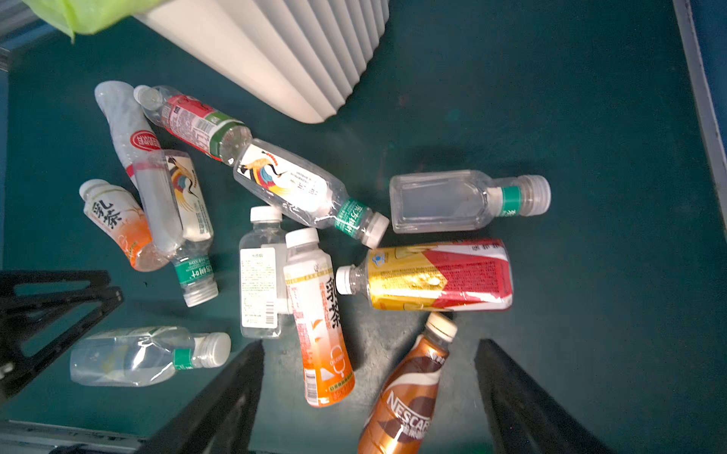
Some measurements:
Horizontally, the brown-orange bottle at (400, 420) falls on this side of the gripper in the photo: right
Direction to move the gripper sideways, toward the white-capped orange bottle at (329, 379): left.
